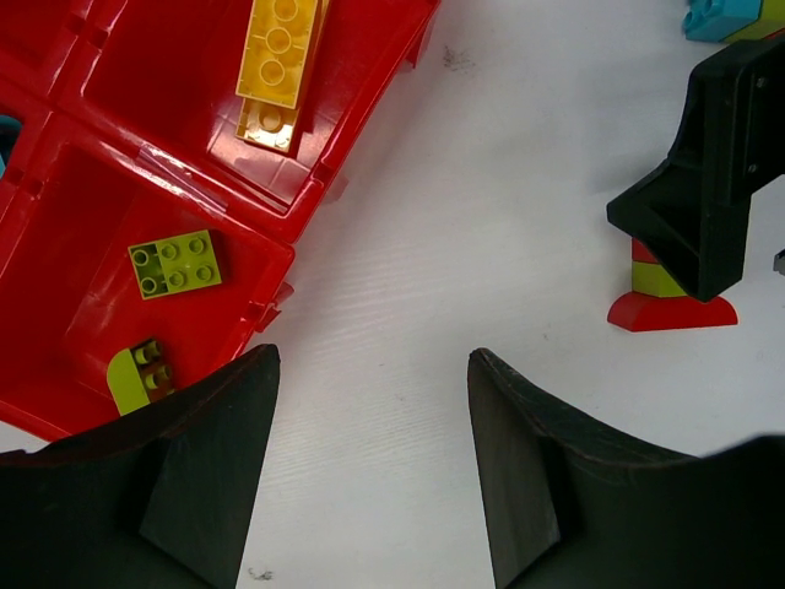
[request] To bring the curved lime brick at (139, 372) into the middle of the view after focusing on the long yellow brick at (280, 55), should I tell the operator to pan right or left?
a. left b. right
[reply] a.
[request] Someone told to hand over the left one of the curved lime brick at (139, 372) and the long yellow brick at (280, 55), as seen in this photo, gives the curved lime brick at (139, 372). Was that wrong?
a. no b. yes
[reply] a.
